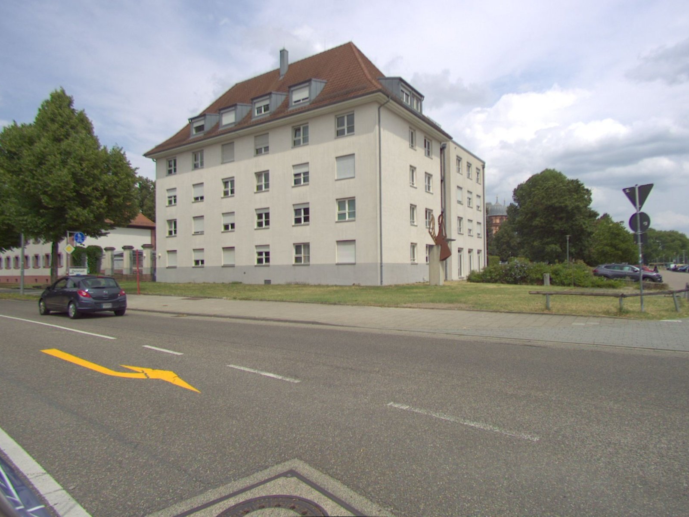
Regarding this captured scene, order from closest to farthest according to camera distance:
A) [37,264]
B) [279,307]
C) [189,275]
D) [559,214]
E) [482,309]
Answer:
1. [482,309]
2. [279,307]
3. [189,275]
4. [37,264]
5. [559,214]

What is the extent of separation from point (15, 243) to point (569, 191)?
79222 mm

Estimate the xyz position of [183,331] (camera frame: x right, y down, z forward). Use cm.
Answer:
(-419, 184, 1115)

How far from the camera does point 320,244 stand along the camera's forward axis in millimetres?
28807

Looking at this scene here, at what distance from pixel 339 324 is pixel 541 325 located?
521cm

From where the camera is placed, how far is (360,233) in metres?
27.0

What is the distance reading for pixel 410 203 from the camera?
30.5 metres

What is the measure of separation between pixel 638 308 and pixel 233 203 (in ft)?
90.3

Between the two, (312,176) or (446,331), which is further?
(312,176)

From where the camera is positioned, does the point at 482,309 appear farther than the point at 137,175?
No

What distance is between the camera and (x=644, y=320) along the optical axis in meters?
11.2

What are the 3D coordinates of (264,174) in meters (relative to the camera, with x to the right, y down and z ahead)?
(-5.96, -6.11, 31.97)

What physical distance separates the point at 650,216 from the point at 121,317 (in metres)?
17.3

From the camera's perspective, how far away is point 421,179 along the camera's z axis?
32211 mm

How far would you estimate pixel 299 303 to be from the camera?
1800cm

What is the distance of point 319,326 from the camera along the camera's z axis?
1207cm

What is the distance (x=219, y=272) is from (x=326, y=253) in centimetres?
1065

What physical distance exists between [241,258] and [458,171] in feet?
69.7

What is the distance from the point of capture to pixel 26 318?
15.3 meters

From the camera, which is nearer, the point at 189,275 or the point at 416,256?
the point at 416,256

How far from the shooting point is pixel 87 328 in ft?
38.9

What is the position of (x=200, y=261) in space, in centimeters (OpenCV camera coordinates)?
(-1208, 25, 3596)

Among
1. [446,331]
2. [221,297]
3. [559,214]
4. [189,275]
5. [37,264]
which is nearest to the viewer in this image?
[446,331]
